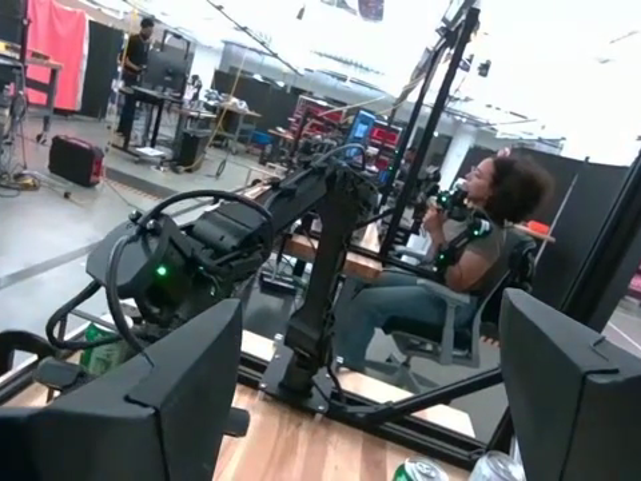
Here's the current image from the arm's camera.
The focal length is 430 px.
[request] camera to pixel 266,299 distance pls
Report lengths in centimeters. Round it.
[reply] It's roughly 279 cm from the lens.
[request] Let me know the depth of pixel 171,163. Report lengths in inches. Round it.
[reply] Approximately 209 in.
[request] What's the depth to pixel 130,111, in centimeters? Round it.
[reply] Roughly 512 cm.
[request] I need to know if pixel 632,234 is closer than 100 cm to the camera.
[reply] yes
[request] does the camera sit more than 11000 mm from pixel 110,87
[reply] no
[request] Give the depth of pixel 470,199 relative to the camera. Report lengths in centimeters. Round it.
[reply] I'd estimate 185 cm.
